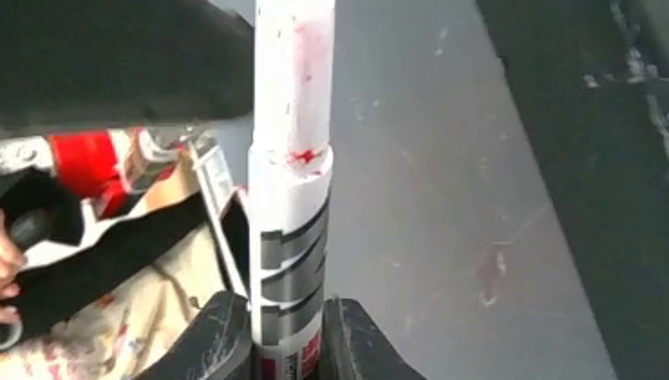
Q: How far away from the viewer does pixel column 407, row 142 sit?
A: Approximately 441mm.
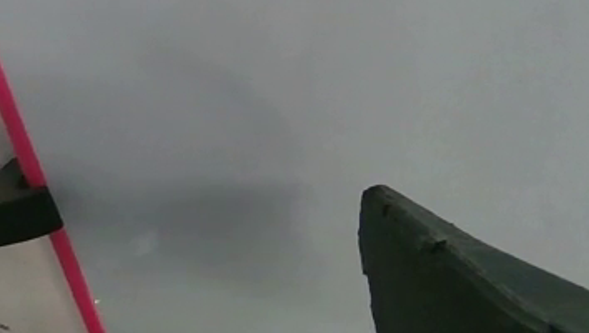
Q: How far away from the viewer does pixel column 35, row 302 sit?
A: Approximately 228mm.
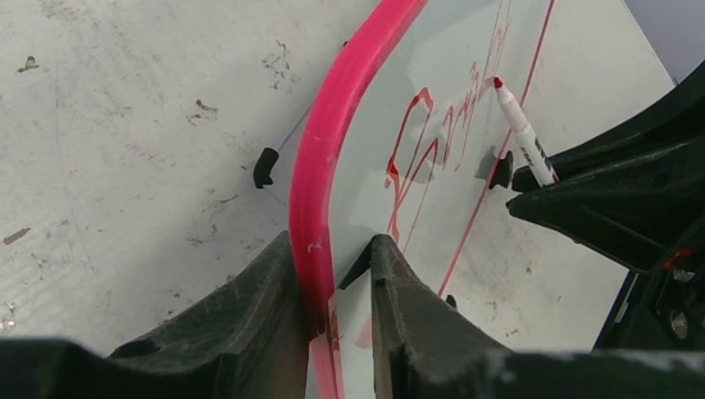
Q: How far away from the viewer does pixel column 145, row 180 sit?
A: Approximately 309mm.
